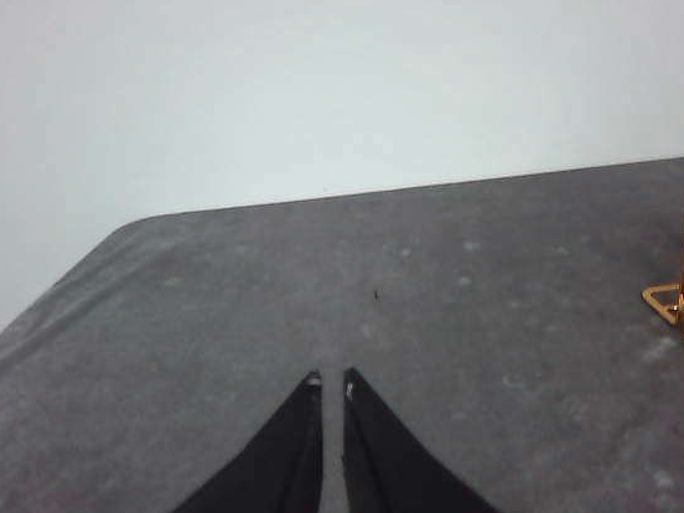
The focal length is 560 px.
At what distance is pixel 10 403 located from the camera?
16.31 inches

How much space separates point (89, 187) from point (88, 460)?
0.495 meters

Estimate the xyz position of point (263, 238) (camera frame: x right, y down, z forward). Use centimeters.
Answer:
(-9.0, -2.1, 64.3)

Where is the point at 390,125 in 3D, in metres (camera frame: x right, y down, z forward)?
(0.061, -0.164, 0.707)

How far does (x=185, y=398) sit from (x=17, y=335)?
0.220 m

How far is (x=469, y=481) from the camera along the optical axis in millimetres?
297

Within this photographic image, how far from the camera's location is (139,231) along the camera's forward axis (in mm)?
725

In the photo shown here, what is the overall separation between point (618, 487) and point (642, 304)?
0.183m

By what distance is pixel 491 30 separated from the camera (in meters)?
0.657

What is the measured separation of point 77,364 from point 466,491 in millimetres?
441

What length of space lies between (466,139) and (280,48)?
0.254 m

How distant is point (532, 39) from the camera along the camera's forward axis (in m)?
0.658

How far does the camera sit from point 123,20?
671 millimetres

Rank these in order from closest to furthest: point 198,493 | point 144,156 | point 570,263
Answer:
point 198,493 < point 570,263 < point 144,156

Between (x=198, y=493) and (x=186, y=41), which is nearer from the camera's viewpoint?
(x=198, y=493)

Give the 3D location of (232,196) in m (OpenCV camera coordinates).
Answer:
(-0.147, -0.081, 0.753)

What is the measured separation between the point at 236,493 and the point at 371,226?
562mm

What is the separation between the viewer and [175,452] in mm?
345

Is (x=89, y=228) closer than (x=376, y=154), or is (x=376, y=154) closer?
(x=376, y=154)

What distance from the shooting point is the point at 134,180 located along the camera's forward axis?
0.748 m

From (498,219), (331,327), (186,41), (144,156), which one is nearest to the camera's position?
(331,327)

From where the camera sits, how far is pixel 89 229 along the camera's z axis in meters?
0.779
